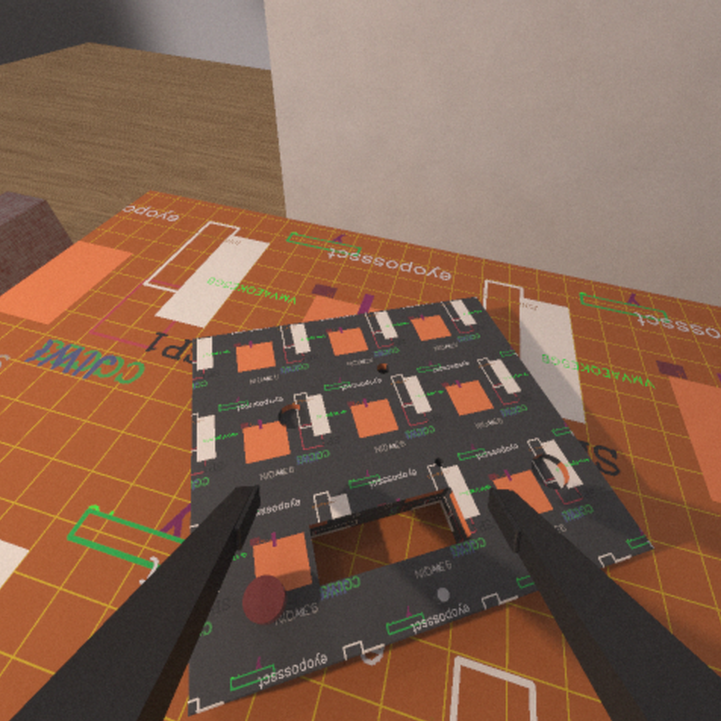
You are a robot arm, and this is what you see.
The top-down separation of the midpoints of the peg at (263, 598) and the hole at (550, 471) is 13 cm.
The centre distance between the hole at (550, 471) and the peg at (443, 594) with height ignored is 8 cm.
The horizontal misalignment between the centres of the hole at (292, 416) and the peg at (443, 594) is 10 cm.
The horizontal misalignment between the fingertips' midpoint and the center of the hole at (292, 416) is 6 cm.
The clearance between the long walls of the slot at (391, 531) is 2 cm.
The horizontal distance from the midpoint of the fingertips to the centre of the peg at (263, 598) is 5 cm.
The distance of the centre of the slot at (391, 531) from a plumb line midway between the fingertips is 1 cm.
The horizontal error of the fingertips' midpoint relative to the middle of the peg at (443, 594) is 4 cm.
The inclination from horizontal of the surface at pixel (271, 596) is 0 deg.
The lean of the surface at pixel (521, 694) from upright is 90 deg.
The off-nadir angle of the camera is 40 deg.
